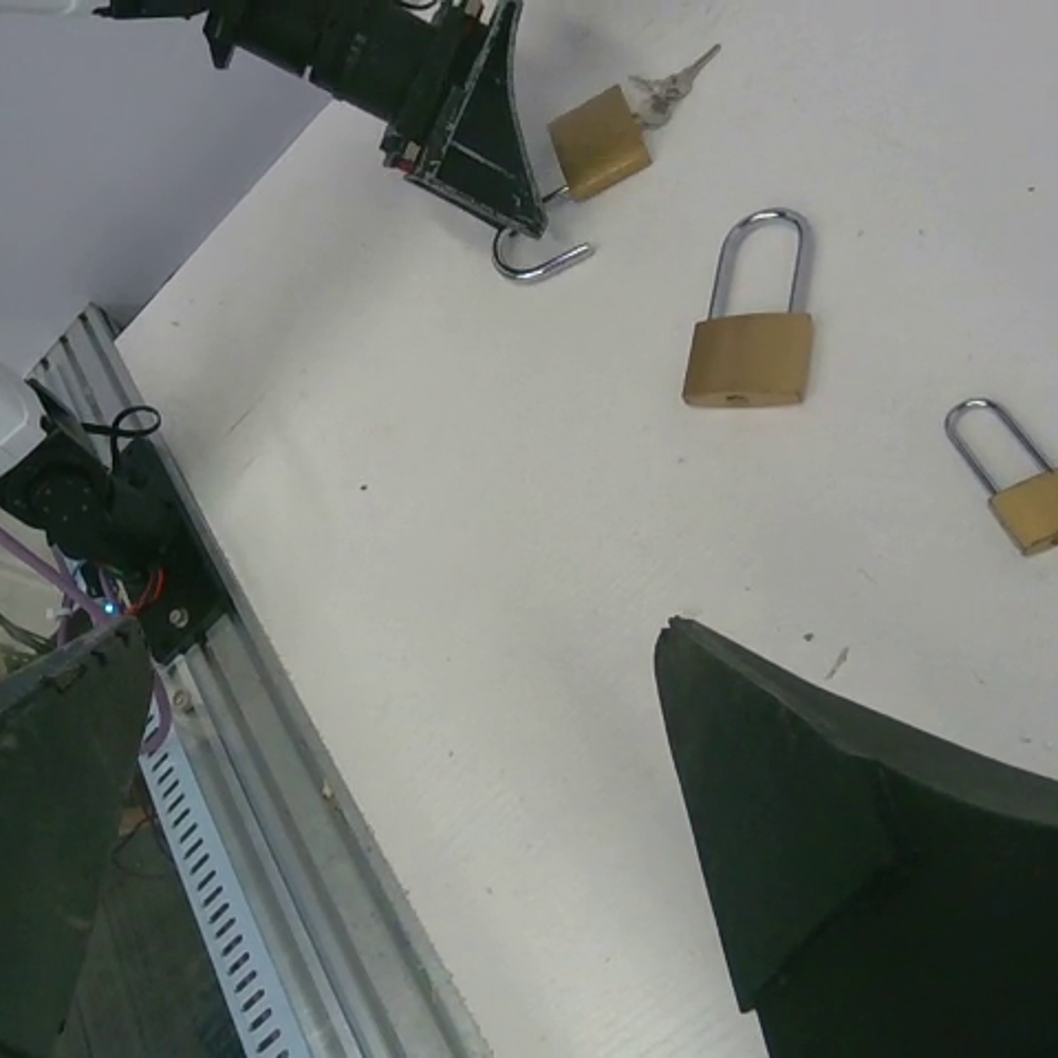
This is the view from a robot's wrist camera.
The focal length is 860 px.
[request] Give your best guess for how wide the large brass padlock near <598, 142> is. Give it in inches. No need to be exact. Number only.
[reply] 2
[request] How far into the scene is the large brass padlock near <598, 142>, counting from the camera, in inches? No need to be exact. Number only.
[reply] 21
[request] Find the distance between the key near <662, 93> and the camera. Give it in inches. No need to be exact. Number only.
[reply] 21
